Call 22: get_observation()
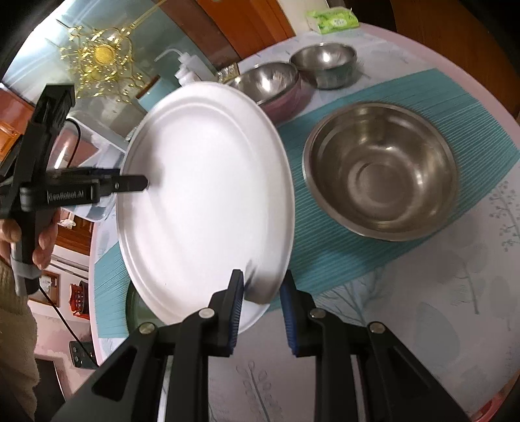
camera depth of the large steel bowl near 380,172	18.1 cm
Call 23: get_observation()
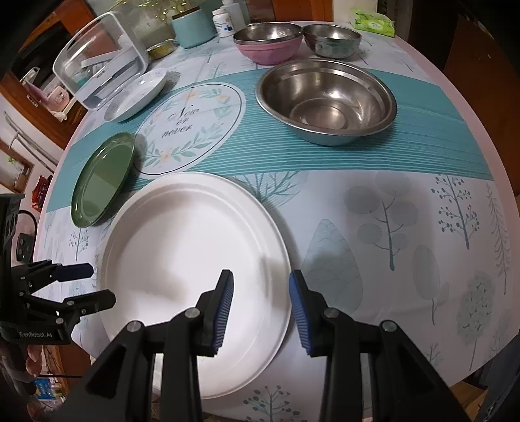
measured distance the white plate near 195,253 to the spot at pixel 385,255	17.5 cm
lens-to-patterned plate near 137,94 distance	33.6 cm
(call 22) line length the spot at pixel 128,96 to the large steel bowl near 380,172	72.5 cm
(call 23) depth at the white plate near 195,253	18.1 cm
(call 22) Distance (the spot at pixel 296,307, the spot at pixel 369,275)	11.5 cm
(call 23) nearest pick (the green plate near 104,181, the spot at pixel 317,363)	The spot at pixel 317,363
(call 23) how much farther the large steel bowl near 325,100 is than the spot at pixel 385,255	6.0 cm
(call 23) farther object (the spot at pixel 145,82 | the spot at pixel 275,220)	The spot at pixel 145,82
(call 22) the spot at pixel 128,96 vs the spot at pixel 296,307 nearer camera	The spot at pixel 296,307
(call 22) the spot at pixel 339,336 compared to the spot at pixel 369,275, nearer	The spot at pixel 339,336
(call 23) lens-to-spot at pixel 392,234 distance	15.3 cm
